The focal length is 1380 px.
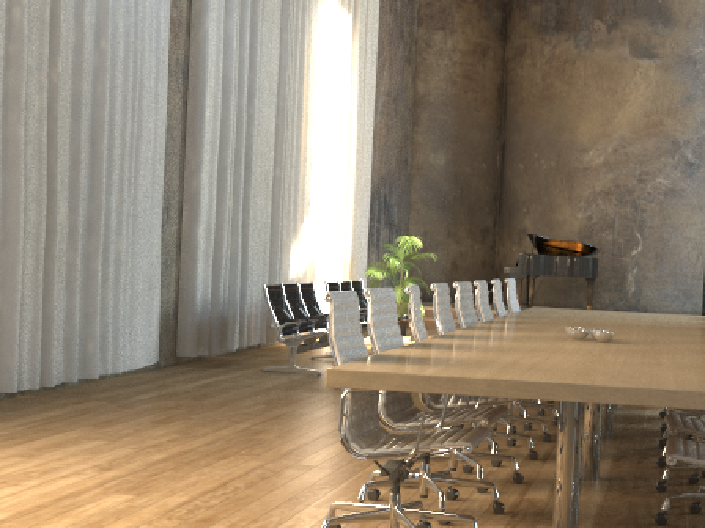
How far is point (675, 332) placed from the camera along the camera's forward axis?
881 cm

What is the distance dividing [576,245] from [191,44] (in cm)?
1085

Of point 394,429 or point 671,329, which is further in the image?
point 671,329

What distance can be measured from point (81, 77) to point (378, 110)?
38.0 ft

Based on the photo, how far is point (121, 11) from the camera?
11637mm

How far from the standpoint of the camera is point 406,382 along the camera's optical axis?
16.1 feet

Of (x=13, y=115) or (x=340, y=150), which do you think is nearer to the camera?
(x=13, y=115)

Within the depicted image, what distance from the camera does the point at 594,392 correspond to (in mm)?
4750

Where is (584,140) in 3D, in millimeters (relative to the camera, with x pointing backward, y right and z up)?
(-24247, 4098, 2184)

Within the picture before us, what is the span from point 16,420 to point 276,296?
15.7 feet

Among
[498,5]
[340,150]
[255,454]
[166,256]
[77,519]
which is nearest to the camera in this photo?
[77,519]

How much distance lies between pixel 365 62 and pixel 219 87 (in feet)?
21.7

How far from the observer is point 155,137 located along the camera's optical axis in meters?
12.4

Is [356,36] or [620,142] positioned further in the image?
[620,142]

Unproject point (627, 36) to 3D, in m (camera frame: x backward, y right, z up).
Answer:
(-23.97, 4.79, 3.97)

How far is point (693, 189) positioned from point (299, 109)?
9.66m

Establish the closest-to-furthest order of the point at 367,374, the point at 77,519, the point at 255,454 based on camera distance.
the point at 367,374
the point at 77,519
the point at 255,454

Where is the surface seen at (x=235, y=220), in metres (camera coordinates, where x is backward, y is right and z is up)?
(-14.65, -1.20, 0.44)

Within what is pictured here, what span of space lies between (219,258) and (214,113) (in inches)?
57.2

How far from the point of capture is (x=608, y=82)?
2407cm

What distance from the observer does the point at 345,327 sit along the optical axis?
551cm

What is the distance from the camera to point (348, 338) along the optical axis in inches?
218

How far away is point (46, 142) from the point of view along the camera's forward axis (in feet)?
33.8
